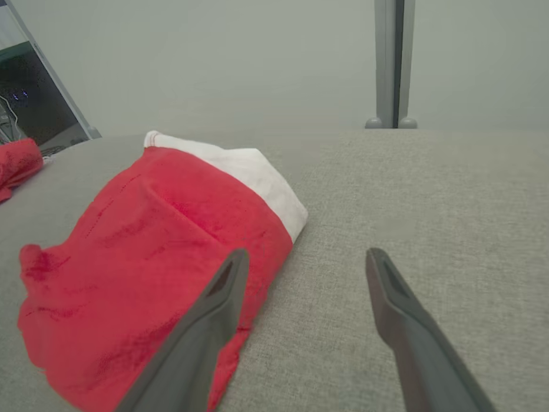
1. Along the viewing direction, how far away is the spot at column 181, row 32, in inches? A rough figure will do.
approx. 28 in
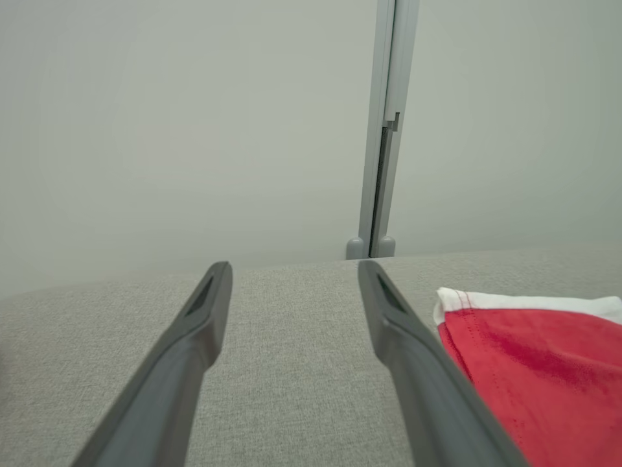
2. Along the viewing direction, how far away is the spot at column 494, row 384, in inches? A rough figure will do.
approx. 6 in
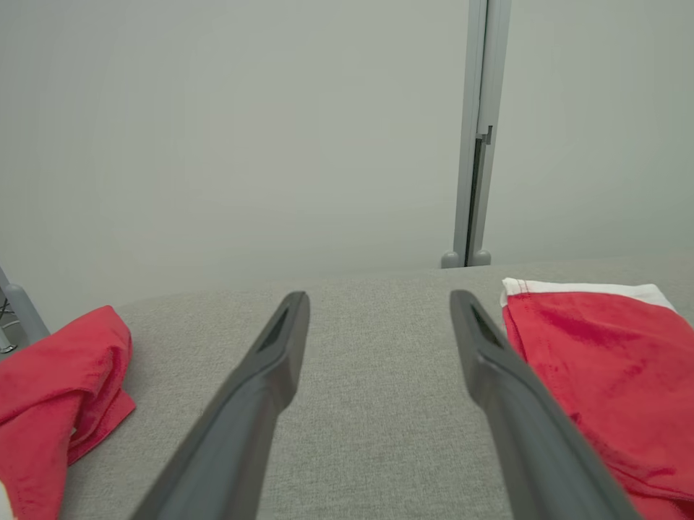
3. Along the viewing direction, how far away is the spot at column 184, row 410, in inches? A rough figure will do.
approx. 11 in
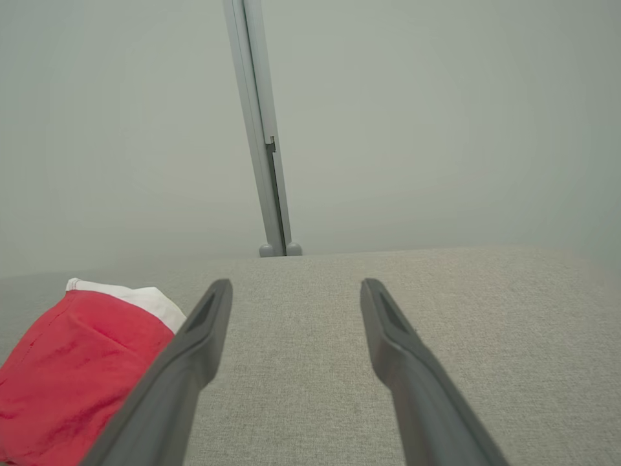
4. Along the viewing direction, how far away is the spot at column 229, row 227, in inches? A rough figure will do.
approx. 33 in
